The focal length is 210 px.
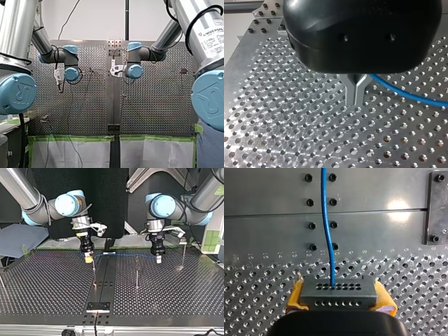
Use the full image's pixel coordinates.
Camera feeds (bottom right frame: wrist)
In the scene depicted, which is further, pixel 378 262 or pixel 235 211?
pixel 378 262

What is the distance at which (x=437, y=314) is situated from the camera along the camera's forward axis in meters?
0.334

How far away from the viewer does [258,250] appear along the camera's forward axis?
0.292 meters

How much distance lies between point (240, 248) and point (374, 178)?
204mm

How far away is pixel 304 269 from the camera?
30.2cm

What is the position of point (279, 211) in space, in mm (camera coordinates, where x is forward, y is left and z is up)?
(281, 75, 54)

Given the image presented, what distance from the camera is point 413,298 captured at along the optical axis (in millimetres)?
324

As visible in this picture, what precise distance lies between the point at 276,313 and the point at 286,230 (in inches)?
5.01

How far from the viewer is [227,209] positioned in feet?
0.908

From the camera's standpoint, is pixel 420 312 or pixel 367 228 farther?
pixel 420 312

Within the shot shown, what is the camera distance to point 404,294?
0.322 metres

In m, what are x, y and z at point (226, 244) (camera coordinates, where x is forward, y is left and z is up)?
(0.287, 0.148, 0.010)

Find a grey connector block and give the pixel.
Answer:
(339, 292)

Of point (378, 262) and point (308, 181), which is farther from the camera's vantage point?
point (378, 262)

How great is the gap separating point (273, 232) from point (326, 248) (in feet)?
0.247

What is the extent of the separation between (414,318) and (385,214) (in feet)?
0.561

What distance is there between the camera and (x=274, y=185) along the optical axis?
0.274m

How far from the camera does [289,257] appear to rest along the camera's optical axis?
29.7 cm
